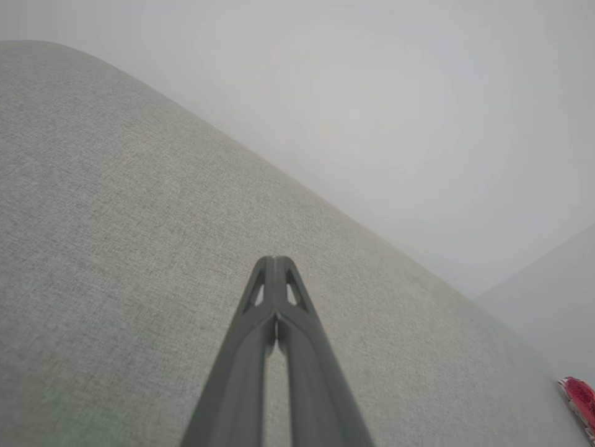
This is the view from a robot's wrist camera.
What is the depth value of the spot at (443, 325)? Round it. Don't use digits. Thirty-eight centimetres
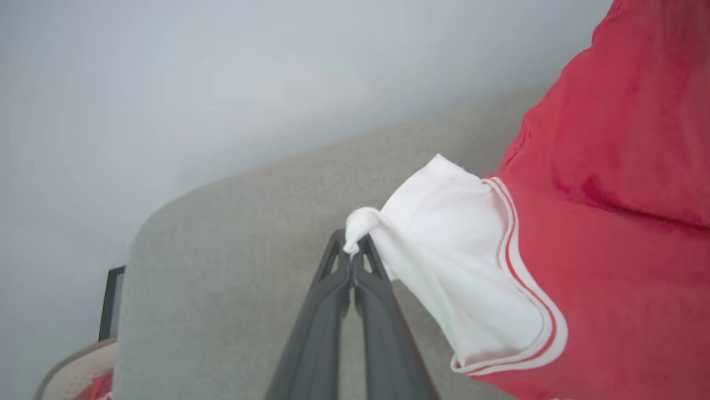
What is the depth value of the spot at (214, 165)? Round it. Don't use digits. Fifty-four centimetres
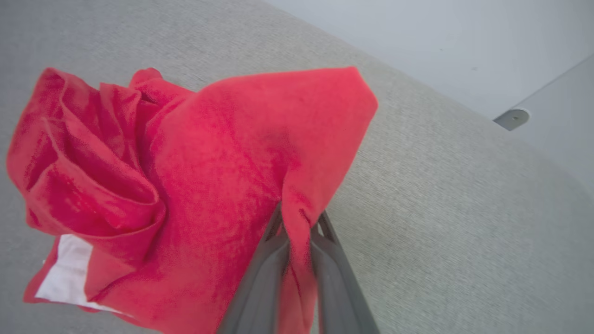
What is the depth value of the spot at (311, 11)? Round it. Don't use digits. Forty-one centimetres
